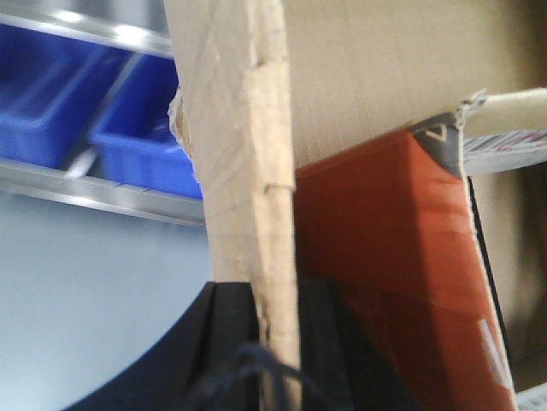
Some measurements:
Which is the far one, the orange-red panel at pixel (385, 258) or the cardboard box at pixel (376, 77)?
the cardboard box
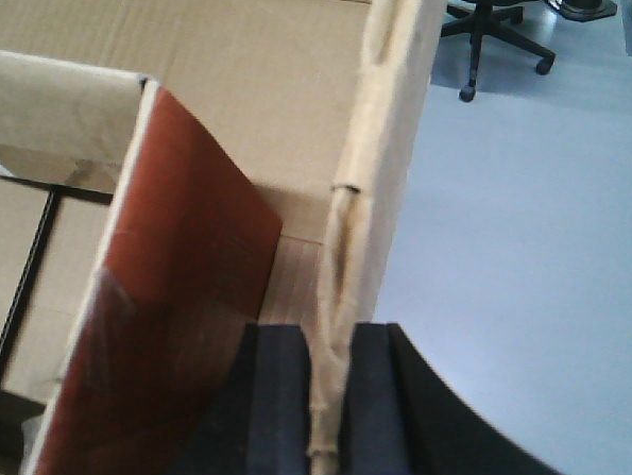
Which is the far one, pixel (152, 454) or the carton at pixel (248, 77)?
the carton at pixel (248, 77)
